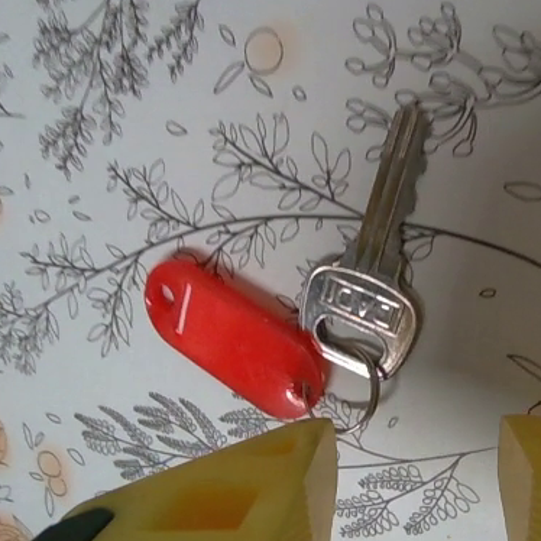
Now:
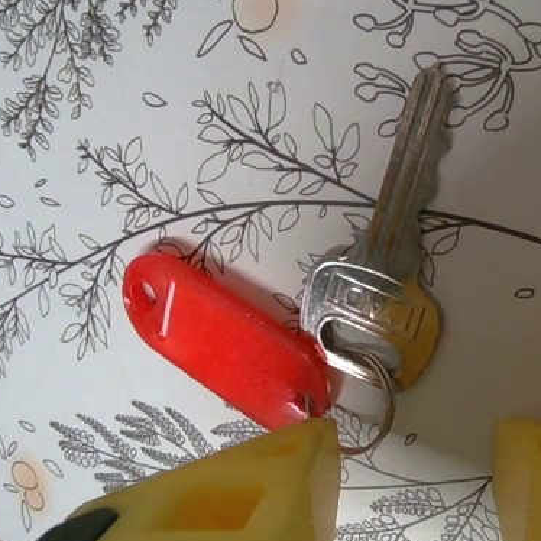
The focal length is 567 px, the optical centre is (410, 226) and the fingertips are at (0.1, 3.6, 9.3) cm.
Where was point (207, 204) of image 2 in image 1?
[220, 218]
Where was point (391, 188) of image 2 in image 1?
[376, 204]
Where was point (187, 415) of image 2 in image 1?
[198, 405]
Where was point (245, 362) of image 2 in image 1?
[250, 355]
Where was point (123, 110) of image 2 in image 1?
[149, 137]
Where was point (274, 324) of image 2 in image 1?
[276, 322]
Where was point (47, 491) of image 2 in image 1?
[69, 478]
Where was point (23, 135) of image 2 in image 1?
[60, 158]
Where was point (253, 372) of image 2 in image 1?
[258, 364]
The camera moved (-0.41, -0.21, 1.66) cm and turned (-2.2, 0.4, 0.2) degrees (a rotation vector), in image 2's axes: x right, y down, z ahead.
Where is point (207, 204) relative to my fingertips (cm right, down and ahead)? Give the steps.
In image 1: (220, 218)
Lens distortion: small
Corrected for the turn = (220, 218) rotated by (2.2, -0.4, -0.2) degrees = (215, 197)
Parallax in x = 215 - 207 = 8 px, too small to triangulate
Depth ≈ 10.5 cm
Right of the camera = (x - centre x) × depth / focal length = (207 - 410) × 10.5 / 567 = -3.8 cm
Down from the camera = (y - centre y) × depth / focal length = (204 - 226) × 10.5 / 567 = -0.4 cm
From the fingertips = (right, down, depth) - fingertips = (-3.8, -0.4, 10.5) - (0.1, 3.6, 9.3) = (-3.9, -4.0, 1.2) cm
Would the fingertips close on that exact spot? no
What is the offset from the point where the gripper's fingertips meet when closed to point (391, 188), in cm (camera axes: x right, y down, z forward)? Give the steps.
In image 1: (376, 204)
Lens distortion: small
Corrected for the turn = (376, 204) rotated by (2.2, -0.4, -0.2) degrees = (372, 182)
Parallax in x = 372 - 391 = -19 px
Pixels from centre = 372 - 410 = -38 px
Depth = (focal length × move right - pixels from centre × move ahead) / parallax = (567 × (-0.41) - (-38) × 1.66) / (-19) = (-232.47 - (-63.08)) / (-19) = -169.39 / (-19) = 8.9 cm
Right of the camera = (x - centre x) × depth / focal length = (391 - 410) × 8.9 / 567 = -0.3 cm
Down from the camera = (y - centre y) × depth / focal length = (188 - 226) × 8.9 / 567 = -0.6 cm
From the fingertips = (right, down, depth) - fingertips = (-0.3, -0.6, 8.9) - (0.1, 3.6, 9.3) = (-0.4, -4.2, -0.4) cm
Would the fingertips close on that exact spot? no
